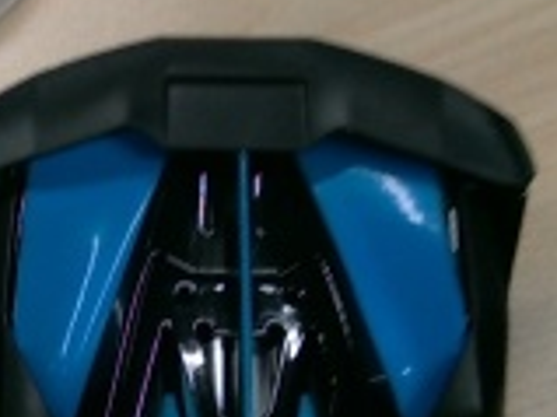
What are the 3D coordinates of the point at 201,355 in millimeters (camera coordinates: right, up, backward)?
(-8, -15, -76)

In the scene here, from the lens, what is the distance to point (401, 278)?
78mm

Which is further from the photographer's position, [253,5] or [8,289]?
[253,5]

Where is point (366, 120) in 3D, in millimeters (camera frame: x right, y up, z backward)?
(9, 10, -88)

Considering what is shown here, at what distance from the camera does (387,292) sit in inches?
3.05

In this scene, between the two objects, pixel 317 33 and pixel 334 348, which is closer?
pixel 334 348

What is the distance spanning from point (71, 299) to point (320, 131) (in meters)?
0.03

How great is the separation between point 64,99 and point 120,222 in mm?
22

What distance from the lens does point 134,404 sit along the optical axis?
74mm

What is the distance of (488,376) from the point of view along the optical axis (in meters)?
0.08

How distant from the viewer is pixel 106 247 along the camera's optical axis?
0.245 ft

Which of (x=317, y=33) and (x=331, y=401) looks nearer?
(x=331, y=401)

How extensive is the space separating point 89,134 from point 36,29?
52 millimetres

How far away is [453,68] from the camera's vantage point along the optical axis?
13.3 centimetres

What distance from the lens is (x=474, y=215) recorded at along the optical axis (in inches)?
3.69

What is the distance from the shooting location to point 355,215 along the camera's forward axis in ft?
0.26

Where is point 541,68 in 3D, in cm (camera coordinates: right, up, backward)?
(4.4, 2.4, -13.6)

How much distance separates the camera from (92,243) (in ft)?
0.24
